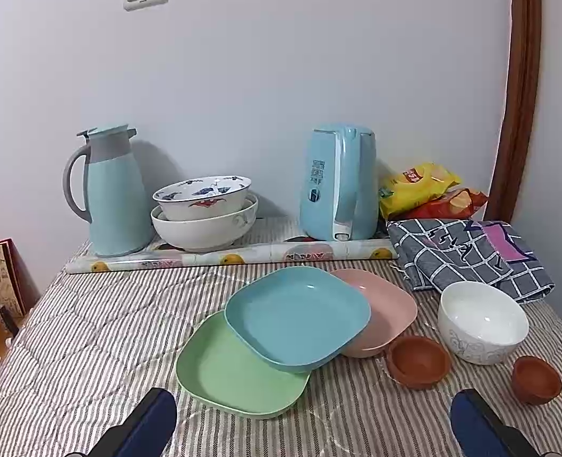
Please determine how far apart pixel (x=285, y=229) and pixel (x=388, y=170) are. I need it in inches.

10.4 inches.

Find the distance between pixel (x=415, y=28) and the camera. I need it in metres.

0.561 metres.

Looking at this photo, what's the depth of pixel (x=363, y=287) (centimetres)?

45.0 centimetres.

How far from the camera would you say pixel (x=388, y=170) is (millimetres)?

691 millimetres.

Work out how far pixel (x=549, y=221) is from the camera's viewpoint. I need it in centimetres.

54.3 centimetres.

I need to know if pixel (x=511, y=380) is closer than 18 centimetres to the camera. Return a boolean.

False

